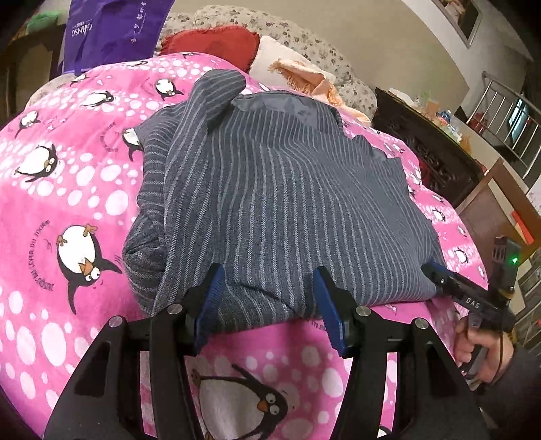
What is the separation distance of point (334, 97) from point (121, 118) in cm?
80.1

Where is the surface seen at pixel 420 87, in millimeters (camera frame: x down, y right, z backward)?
(-1118, 1269, -1104)

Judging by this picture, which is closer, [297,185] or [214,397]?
[214,397]

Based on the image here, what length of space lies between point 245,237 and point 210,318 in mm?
60

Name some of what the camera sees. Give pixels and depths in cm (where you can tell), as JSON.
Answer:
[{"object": "grey pinstriped suit jacket", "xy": [270, 189], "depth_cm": 16.3}, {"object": "pink penguin blanket", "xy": [57, 189]}]

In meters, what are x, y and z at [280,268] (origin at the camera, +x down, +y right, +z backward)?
(0.029, 0.008, -0.127)

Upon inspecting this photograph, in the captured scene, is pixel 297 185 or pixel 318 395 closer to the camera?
pixel 318 395

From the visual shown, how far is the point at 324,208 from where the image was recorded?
0.559 feet

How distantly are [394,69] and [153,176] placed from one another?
172.0cm

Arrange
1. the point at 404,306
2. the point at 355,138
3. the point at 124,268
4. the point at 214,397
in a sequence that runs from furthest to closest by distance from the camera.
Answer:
the point at 355,138, the point at 404,306, the point at 124,268, the point at 214,397

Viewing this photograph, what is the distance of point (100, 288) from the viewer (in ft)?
0.284

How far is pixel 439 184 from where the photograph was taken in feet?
2.479

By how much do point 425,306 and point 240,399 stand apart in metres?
0.234

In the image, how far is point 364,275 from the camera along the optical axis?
0.143 metres

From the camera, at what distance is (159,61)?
9.91 inches

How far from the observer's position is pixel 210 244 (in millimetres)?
113

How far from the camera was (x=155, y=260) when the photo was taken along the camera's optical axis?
9.6 centimetres

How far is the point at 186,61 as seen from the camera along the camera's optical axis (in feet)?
0.896
